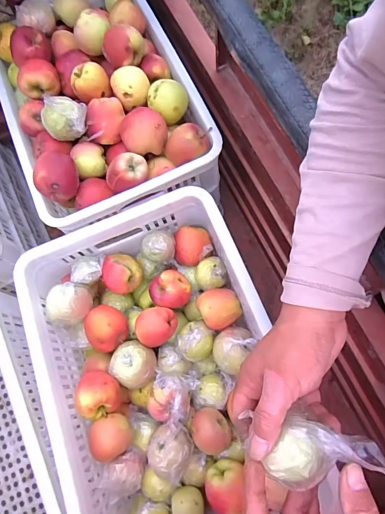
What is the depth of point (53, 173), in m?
0.586
